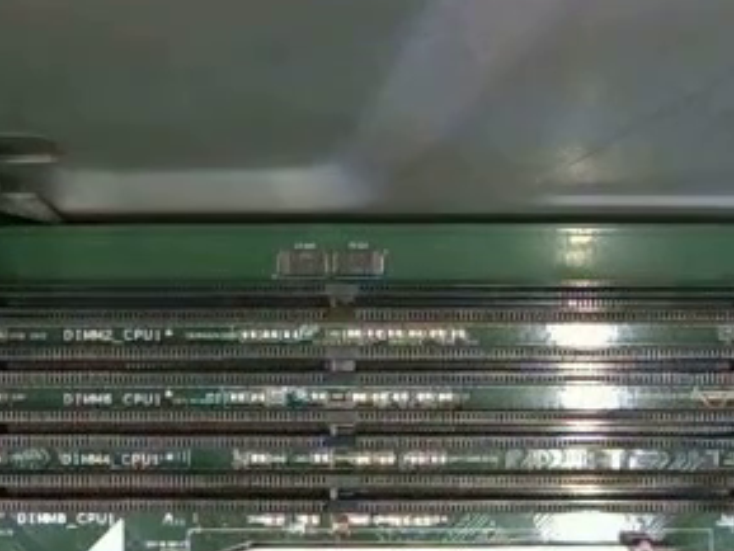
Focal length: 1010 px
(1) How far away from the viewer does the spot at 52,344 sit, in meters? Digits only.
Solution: 0.157
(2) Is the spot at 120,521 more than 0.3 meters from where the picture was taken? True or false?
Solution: false
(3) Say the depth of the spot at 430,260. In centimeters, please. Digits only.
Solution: 16.9
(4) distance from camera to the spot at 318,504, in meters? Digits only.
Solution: 0.161
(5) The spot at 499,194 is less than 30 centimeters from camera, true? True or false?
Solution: true
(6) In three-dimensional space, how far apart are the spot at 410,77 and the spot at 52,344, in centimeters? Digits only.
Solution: 8.1
